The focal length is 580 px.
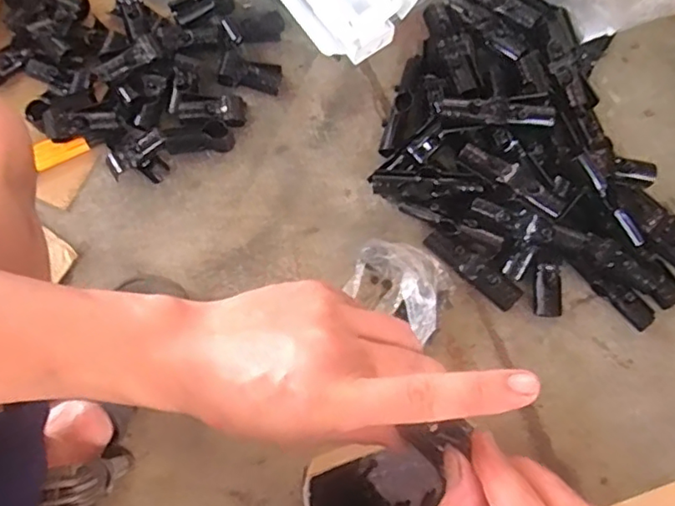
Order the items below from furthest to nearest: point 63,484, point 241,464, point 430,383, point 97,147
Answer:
1. point 97,147
2. point 241,464
3. point 63,484
4. point 430,383

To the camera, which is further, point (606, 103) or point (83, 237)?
point (606, 103)

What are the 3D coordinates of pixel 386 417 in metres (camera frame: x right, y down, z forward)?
(0.022, 0.075, 0.263)

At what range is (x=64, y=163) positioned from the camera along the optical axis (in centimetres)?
72.3

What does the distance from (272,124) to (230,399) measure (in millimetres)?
525

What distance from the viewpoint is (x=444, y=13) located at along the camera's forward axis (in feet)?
2.520

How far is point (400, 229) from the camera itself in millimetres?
728

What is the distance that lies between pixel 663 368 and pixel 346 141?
0.482 m

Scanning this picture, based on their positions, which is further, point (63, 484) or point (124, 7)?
point (124, 7)

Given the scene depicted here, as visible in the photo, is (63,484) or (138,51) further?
(138,51)

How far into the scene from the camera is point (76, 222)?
709 millimetres

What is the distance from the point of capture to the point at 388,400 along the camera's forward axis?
25.9 centimetres

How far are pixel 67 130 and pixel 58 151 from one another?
1.50 inches

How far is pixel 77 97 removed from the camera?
72.1 centimetres

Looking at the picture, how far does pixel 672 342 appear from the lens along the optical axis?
2.342 ft

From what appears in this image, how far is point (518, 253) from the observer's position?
0.694 meters

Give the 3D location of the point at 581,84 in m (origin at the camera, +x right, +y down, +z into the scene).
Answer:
(0.312, -0.215, 0.742)

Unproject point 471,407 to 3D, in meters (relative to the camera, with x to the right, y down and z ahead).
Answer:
(0.059, 0.068, 0.255)

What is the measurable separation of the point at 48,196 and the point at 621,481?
0.758 m

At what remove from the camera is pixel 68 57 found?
0.718 metres

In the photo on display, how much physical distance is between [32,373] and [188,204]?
1.515 ft

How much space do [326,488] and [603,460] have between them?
327 millimetres

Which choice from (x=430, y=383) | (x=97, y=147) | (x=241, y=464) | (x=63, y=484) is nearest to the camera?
(x=430, y=383)
